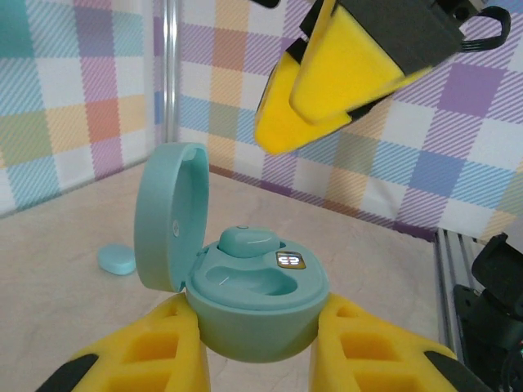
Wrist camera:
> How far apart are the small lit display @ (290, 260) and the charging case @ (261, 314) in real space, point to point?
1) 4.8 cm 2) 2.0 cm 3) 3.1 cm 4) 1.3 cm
3) 3.1 cm
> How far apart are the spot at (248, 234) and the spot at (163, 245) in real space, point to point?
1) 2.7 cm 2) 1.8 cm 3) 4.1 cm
3) 4.1 cm
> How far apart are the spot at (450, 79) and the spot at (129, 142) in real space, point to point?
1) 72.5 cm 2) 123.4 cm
1) 72.5 cm
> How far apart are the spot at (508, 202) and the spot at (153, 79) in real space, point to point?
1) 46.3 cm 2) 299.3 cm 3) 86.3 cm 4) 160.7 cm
3) 86.3 cm
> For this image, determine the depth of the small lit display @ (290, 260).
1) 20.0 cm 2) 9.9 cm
2) 9.9 cm
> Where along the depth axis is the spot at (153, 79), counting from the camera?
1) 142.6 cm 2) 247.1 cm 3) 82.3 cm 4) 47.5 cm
3) 82.3 cm
